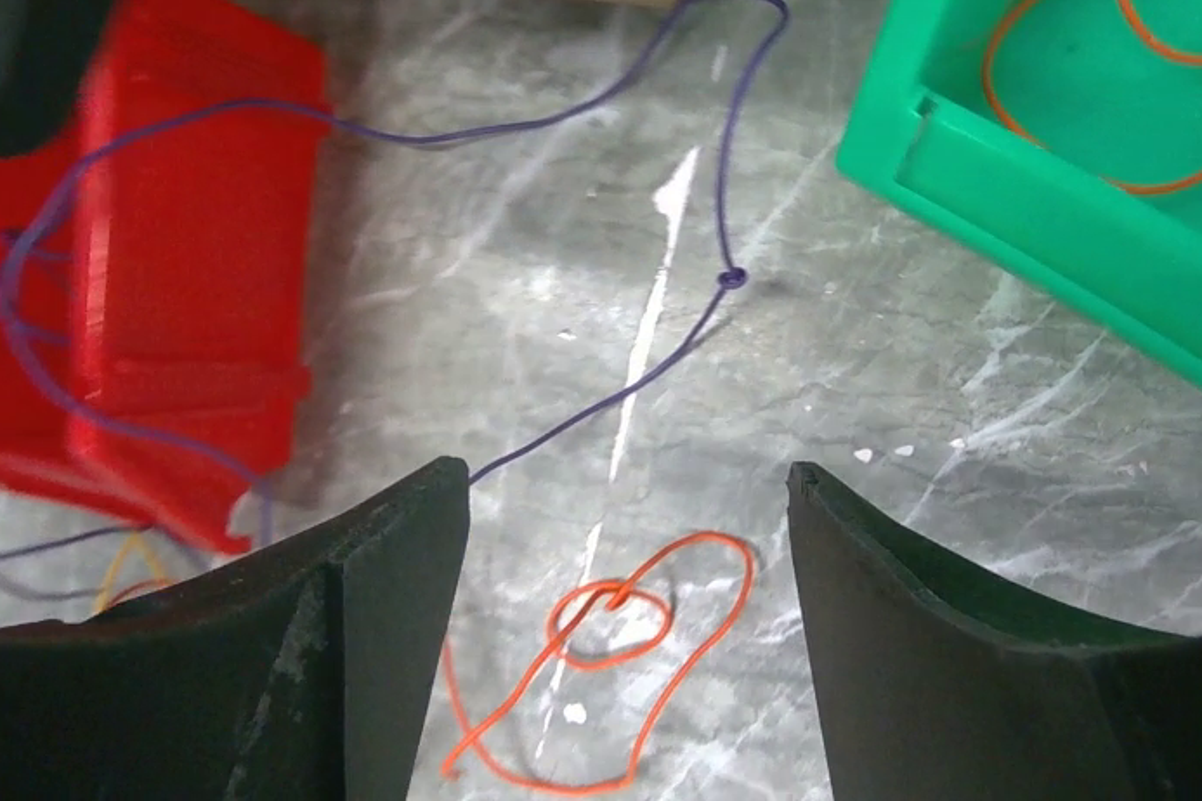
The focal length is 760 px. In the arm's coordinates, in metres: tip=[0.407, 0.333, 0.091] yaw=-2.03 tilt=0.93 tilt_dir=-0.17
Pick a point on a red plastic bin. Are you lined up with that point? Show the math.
Red plastic bin: pixel (167, 299)
Where the gripper would land if lowered vertically: (725, 446)
Gap right in the image ≈ -0.141 m
Gap up in the image ≈ 0.042 m
Image right, in the arm's axes = (cos(yaw), sin(yaw)) = (cos(-2.03), sin(-2.03)) = (-0.443, -0.896)
Image up, in the arm's axes = (-sin(yaw), cos(yaw)) = (0.896, -0.443)
Move = gap right * image right + gap up * image up = -0.141 * (-0.443, -0.896) + 0.042 * (0.896, -0.443) = (0.100, 0.108) m
New position = tip + move = (0.407, 0.333) + (0.100, 0.108) = (0.507, 0.441) m
Length of the move = sqrt(0.100^2 + 0.108^2) = 0.147 m
Lined up (within 0.02 m)? 0.147 >= 0.02, so no
